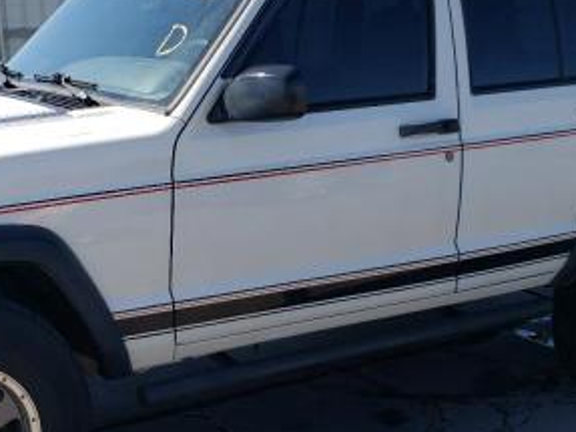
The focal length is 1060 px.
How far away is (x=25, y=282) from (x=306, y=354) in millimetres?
1166

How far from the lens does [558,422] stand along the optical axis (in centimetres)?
483

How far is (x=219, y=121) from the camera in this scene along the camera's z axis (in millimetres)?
3664

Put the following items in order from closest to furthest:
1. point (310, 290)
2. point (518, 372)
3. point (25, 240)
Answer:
point (25, 240) < point (310, 290) < point (518, 372)

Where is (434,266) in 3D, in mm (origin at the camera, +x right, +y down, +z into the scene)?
(591, 204, 4353)

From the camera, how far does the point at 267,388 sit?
5.22m

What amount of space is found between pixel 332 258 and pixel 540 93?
4.16 feet

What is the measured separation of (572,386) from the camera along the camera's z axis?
5.28 meters

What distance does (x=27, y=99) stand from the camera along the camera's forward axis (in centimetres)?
409

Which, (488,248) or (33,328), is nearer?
(33,328)

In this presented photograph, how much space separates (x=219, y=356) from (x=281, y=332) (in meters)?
0.27

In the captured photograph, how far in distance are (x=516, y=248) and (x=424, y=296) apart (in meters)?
0.52

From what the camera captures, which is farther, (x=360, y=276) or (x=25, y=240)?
(x=360, y=276)

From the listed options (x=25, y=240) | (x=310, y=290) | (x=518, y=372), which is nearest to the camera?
(x=25, y=240)

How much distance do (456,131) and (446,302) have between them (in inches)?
28.4

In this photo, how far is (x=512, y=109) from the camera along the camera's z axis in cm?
447

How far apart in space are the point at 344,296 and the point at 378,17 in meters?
1.10

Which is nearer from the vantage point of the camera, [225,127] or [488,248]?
[225,127]

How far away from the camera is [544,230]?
471 centimetres

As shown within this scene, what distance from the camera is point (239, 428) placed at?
15.6 feet

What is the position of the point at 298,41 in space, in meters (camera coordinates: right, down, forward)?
(0.04, -0.65, 3.95)

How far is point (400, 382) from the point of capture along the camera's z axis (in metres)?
5.33

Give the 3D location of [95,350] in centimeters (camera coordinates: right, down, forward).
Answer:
(-67, 47, 361)
